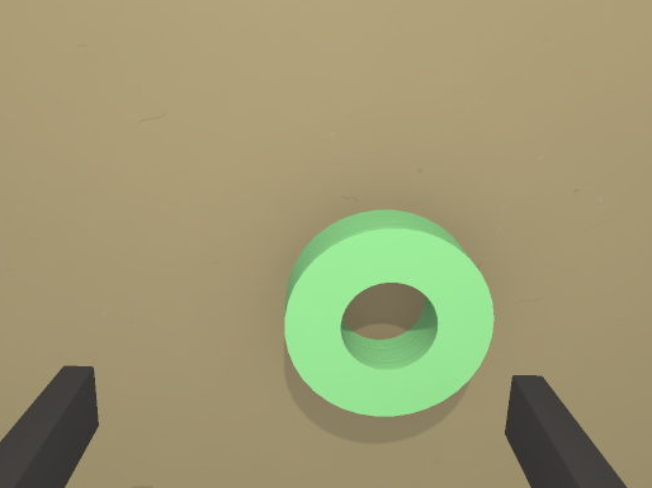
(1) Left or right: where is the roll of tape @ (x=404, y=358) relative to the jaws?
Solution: Right
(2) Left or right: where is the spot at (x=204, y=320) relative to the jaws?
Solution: Left
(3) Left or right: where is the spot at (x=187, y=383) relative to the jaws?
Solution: Left
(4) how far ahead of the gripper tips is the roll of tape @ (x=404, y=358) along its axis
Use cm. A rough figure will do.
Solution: 5 cm
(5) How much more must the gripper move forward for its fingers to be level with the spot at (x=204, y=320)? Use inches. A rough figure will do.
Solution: 3 in
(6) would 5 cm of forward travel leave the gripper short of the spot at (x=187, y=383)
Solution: Yes
